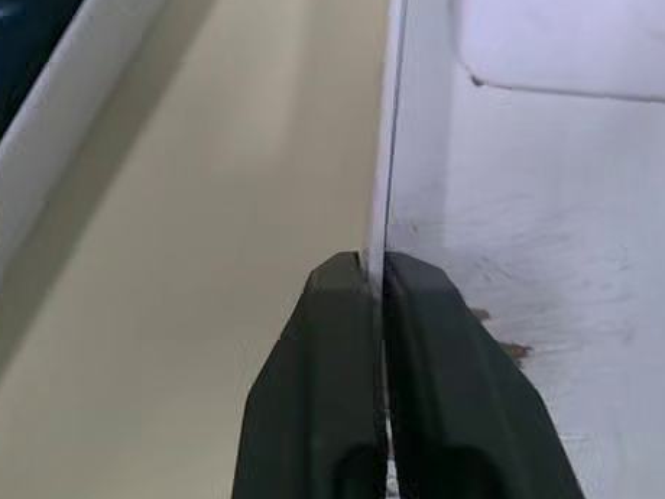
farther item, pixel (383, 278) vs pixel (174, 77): pixel (174, 77)
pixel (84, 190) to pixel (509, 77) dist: 90 mm
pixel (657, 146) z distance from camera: 107 mm
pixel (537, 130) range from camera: 108 mm
